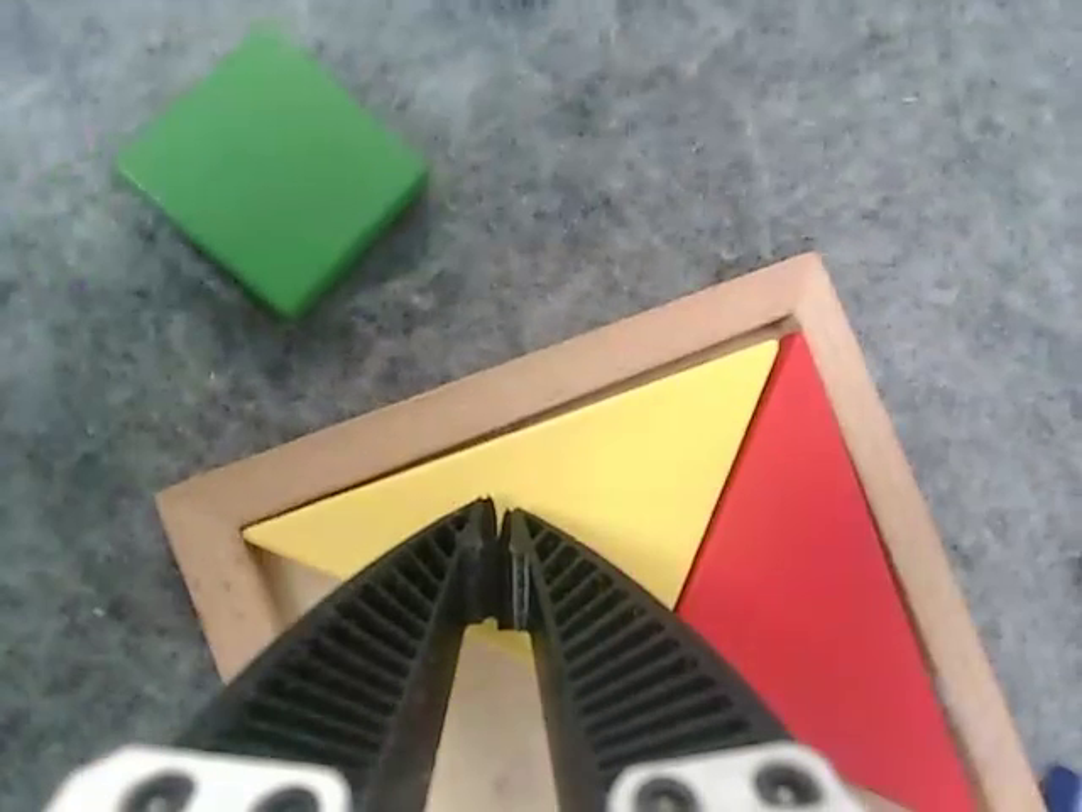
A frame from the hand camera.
The red triangle seen at (797, 559) — depth?
A. 15.4 cm
B. 6.3 cm
C. 9.8 cm
A.
how wide the green square seen at (271, 168) is?
A. 8.7 cm
B. 4.0 cm
C. 1.8 cm
D. 0.8 cm
B.
The yellow triangle seen at (584, 466) is how far from the camera?
A. 24.6 cm
B. 14.7 cm
B.
What's the 3D distance the wooden tray seen at (508, 398) to the red triangle seen at (797, 559)?
A. 16.8 cm
B. 6.6 cm
C. 10.5 cm
B.
